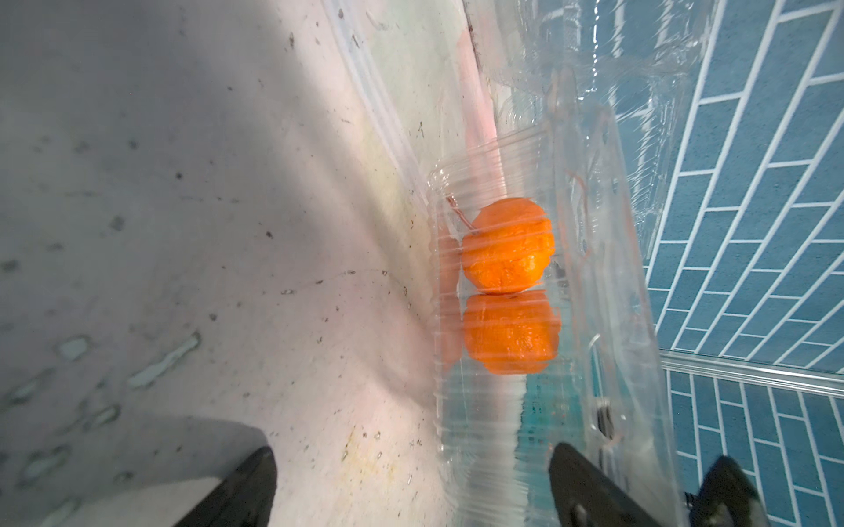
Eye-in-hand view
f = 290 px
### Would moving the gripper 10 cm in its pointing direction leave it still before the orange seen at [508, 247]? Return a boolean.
false

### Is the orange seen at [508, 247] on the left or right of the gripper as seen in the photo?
right

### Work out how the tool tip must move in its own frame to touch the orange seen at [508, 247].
4.9 cm to the right, then 3.3 cm up, then 8.1 cm forward

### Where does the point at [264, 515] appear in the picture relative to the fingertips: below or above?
below

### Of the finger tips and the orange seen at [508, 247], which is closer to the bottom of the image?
the finger tips

